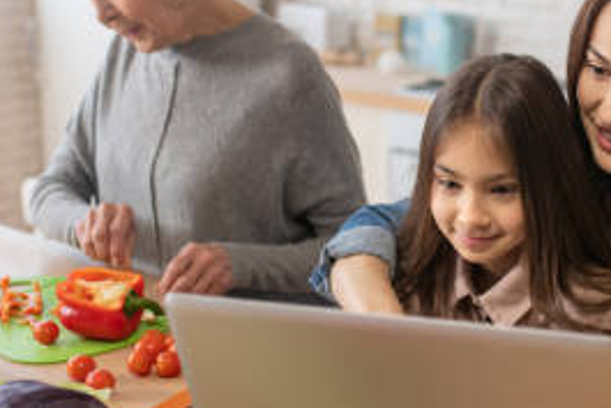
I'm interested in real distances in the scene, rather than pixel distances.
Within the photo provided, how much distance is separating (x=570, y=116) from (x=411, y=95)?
2419 mm

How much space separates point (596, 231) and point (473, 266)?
178mm

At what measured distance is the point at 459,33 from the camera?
4315 millimetres

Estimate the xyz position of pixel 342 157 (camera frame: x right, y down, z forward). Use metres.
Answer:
(0.07, -0.08, 2.26)

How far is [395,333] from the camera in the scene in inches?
41.3

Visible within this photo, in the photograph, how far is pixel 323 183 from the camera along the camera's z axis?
2.25 metres

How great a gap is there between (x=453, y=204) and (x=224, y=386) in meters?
0.45

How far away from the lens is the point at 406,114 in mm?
3927

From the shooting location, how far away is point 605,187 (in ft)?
5.19

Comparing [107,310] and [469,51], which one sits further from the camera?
[469,51]

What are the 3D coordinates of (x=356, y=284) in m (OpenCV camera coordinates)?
(0.07, 0.10, 1.60)

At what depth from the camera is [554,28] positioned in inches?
165

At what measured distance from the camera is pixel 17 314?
1.92 meters

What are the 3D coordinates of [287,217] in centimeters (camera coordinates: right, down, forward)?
(-3, 3, 231)

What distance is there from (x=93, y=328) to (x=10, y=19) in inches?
135

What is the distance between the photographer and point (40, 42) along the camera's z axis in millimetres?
5079

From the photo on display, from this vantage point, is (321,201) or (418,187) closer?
(418,187)

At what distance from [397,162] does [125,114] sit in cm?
168

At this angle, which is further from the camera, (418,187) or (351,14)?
(351,14)

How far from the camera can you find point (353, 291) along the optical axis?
1.59m

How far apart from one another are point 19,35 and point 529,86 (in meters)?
3.92

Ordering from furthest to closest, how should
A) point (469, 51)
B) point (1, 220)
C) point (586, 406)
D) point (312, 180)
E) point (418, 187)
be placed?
point (1, 220) → point (469, 51) → point (312, 180) → point (418, 187) → point (586, 406)

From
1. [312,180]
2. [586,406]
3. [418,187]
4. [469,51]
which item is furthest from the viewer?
[469,51]
